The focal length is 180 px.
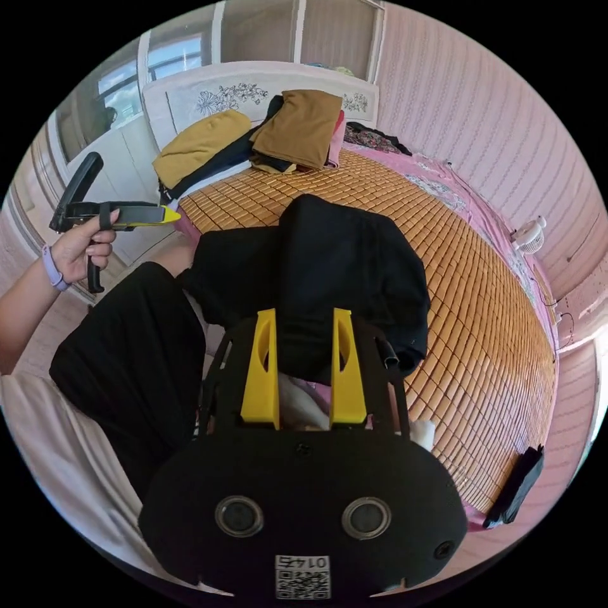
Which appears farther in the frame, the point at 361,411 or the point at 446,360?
the point at 446,360

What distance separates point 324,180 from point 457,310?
532 millimetres

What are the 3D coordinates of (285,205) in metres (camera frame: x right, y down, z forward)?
(-0.050, -0.262, 0.398)

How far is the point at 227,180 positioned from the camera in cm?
46.2

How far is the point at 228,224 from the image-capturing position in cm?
36.1

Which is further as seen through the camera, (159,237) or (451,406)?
(159,237)

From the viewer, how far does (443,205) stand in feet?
1.750

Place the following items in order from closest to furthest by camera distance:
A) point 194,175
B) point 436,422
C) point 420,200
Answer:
point 436,422 < point 194,175 < point 420,200

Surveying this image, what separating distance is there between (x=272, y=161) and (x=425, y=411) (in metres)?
0.723

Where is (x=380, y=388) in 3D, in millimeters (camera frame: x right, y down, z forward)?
(31, 32, 66)

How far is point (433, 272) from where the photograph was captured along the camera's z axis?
13.83 inches

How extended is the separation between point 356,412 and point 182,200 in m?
0.674

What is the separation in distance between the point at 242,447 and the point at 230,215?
0.462m

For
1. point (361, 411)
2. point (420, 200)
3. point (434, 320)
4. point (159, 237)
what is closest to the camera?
point (361, 411)

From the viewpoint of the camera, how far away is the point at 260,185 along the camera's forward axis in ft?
1.457

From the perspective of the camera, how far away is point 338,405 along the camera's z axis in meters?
0.061

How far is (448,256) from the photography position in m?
0.387

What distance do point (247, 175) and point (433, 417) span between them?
0.787 meters

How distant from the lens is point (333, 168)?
52.1cm

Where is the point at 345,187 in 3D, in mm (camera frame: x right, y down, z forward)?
(125, -382, 470)

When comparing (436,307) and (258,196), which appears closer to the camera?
(436,307)

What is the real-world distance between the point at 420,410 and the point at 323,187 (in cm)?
59.1

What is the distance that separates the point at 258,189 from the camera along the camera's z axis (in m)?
0.432
